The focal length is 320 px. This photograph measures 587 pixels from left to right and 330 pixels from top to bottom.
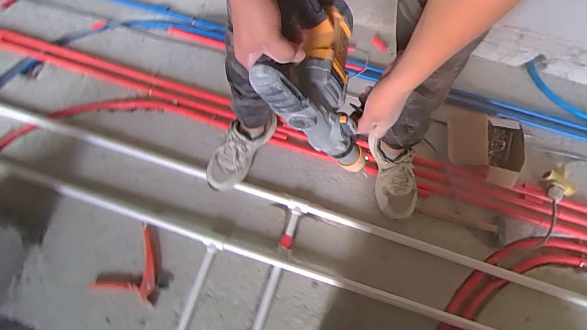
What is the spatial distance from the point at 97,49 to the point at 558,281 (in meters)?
1.65

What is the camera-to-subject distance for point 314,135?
52.4 centimetres

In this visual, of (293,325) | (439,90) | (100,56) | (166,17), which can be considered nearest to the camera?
(439,90)

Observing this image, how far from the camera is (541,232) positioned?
0.92 meters

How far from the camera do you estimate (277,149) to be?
101.5cm

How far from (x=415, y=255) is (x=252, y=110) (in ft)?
1.99

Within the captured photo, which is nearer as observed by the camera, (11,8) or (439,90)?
(439,90)

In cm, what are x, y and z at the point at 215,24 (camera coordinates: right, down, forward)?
(-29.6, -53.4, 120.9)

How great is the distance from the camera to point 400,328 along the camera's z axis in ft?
2.71

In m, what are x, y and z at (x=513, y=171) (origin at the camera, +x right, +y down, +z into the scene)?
(0.651, 0.020, 0.938)

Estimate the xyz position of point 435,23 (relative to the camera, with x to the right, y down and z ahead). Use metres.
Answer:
(0.163, -0.163, 0.364)

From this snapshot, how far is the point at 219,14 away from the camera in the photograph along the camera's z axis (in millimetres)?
1262

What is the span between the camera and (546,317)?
843 millimetres

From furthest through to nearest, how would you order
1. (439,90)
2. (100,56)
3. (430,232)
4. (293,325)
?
1. (100,56)
2. (430,232)
3. (293,325)
4. (439,90)

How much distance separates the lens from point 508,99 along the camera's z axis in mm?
1180

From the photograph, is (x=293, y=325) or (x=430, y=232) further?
(x=430, y=232)

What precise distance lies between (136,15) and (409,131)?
3.686ft

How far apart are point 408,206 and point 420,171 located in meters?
0.13

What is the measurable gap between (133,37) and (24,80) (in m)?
0.40

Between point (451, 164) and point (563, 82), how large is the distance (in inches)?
24.56

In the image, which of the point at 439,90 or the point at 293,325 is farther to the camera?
the point at 293,325

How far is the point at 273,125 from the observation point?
988 millimetres

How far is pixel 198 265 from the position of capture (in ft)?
2.85
